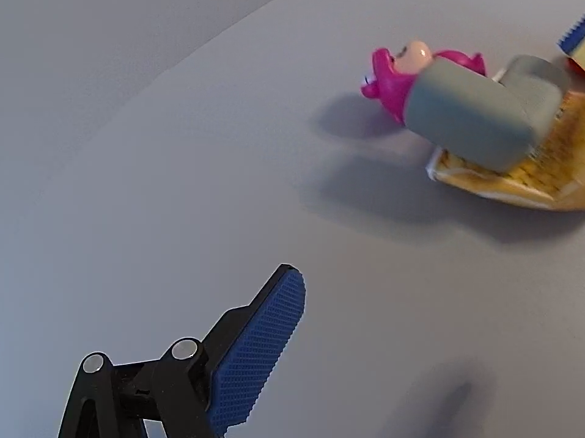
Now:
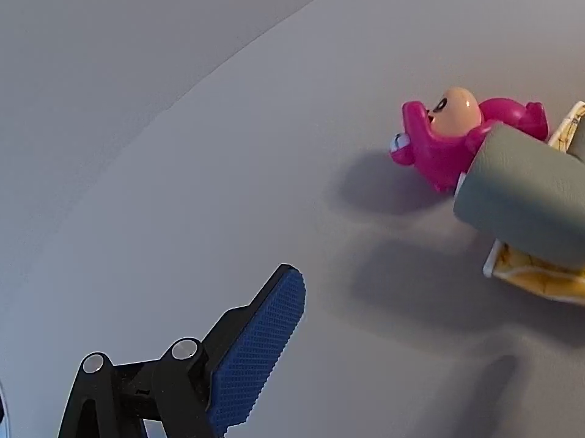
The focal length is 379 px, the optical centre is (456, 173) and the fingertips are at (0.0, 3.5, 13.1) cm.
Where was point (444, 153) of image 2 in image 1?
[402, 85]
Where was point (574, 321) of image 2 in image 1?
[502, 222]
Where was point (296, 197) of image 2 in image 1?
[282, 126]
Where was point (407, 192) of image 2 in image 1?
[374, 122]
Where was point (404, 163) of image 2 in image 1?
[372, 96]
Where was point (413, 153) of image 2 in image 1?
[378, 87]
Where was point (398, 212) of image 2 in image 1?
[366, 137]
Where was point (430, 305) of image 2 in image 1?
[385, 203]
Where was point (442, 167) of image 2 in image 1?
[400, 96]
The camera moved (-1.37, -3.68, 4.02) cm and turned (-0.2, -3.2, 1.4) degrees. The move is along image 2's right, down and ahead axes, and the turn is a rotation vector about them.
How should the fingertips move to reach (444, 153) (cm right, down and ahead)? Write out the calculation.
In image 1: (402, 85)
Lens distortion: small
Corrected for the turn = (402, 85) rotated by (0.2, 3.2, -1.4) degrees = (421, 85)
Parallax in y = 85 - 153 = -68 px
Pixels from centre = 85 - 173 = -88 px
Depth = (focal length * move down - pixels from centre * move ahead) / parallax = (379 * (-3.68) - (-88) * 4.02) / (-68) = (-1394.72 - (-353.76)) / (-68) = -1040.96 / (-68) = 15.3 cm
Right of the camera = (x - centre x) * depth / focal length = (444 - 456) * 15.3 / 379 = -0.5 cm
Down from the camera = (y - centre y) * depth / focal length = (153 - 173) * 15.3 / 379 = -0.8 cm
Offset = (right, down, depth) - fingertips = (-0.5, -0.8, 15.3) - (0.0, 3.5, 13.1) = (-0.5, -4.3, 2.2) cm
Between the fingers? no
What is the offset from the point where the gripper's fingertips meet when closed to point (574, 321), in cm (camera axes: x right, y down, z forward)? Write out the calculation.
In image 1: (502, 222)
Lens distortion: too large to triangulate
Depth ~ 13.6 cm
Right of the camera ~ 4.6 cm
Down from the camera ~ 5.8 cm
Offset = (right, down, depth) - fingertips = (4.6, 5.8, 13.6) - (0.0, 3.5, 13.1) = (4.6, 2.3, 0.5) cm
Between the fingers? no
